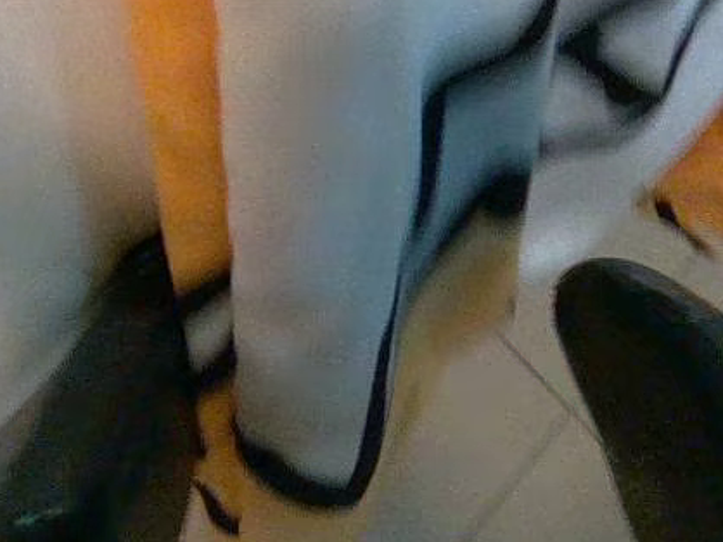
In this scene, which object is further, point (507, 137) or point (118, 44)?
point (507, 137)

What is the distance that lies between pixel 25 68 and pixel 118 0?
0.46 inches

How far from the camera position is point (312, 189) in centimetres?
6.5

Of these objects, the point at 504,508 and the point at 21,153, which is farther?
the point at 504,508

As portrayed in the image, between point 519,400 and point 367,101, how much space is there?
1.987ft

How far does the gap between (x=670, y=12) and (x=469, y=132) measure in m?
0.04

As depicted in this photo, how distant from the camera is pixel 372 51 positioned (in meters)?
0.06

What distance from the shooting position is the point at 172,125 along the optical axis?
0.221 ft

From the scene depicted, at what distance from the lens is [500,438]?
630 millimetres

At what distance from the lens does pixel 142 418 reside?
7.2 centimetres

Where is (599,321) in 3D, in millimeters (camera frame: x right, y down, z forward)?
(32, 7, 97)

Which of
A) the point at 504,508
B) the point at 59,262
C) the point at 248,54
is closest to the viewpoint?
the point at 248,54

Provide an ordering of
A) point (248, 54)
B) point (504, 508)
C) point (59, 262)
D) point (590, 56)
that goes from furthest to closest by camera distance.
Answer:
point (504, 508) → point (590, 56) → point (59, 262) → point (248, 54)

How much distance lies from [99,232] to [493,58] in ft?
0.17

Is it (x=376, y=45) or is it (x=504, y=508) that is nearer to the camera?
(x=376, y=45)

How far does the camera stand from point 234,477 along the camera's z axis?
0.10 meters

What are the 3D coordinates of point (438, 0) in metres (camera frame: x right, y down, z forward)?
(0.007, -0.026, 0.066)

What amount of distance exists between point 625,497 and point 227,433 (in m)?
0.05

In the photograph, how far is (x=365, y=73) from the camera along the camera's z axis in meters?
0.06

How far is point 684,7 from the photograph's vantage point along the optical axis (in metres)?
0.11

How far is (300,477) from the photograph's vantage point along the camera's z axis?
92mm

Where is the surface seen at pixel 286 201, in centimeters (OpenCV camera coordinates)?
(-0.7, -0.6, 6.6)
